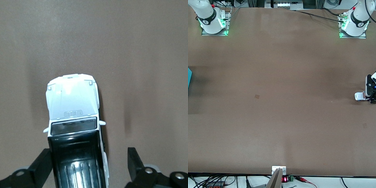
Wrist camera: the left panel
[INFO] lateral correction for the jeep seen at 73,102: left
